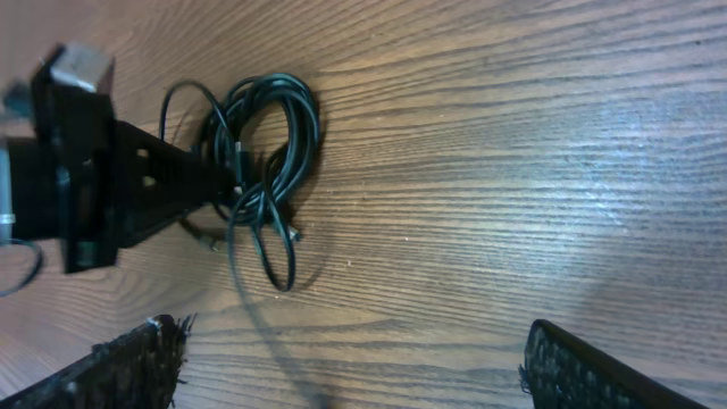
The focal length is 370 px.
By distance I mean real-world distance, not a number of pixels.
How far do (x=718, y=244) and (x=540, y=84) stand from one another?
9.7 centimetres

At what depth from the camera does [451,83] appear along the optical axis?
8.06 inches

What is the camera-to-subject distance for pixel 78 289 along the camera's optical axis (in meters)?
0.449

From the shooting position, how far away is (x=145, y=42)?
0.410 m

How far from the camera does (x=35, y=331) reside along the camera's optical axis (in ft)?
1.693

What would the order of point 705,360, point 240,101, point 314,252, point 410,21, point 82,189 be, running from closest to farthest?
point 705,360 < point 82,189 < point 410,21 < point 314,252 < point 240,101

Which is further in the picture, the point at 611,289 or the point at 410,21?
the point at 410,21

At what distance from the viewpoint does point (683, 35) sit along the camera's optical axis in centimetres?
15.1

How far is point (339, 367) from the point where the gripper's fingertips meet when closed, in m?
0.151

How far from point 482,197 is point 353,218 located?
3.16 inches

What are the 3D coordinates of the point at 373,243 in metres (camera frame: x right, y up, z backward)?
(0.008, -0.025, -0.224)

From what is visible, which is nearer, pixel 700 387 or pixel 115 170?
pixel 700 387

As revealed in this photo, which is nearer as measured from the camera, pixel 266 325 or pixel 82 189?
pixel 82 189

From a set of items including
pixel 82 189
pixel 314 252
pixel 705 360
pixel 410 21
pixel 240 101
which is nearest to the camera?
pixel 705 360

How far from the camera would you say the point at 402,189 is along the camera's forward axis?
0.216m

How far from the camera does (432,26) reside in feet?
0.704

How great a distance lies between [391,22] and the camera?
23.1cm

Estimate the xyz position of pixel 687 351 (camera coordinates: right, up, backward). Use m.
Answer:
(0.127, -0.058, -0.141)

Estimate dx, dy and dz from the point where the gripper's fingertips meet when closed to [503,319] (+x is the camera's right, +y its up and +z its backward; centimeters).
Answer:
(7.0, -2.2, -8.4)

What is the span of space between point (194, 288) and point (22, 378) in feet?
1.438

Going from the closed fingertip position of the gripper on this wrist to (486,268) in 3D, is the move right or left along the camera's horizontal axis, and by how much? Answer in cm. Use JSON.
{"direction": "right", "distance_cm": 6.4}

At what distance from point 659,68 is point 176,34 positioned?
1.312ft

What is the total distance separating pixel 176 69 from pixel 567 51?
1.142 ft

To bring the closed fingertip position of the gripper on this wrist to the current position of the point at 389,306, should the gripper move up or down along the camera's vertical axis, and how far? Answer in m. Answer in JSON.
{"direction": "down", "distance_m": 0.025}

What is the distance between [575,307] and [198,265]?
11.13 inches

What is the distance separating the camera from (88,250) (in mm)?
199

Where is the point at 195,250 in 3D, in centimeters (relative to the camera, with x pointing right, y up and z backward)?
(-14.4, -4.2, -32.2)
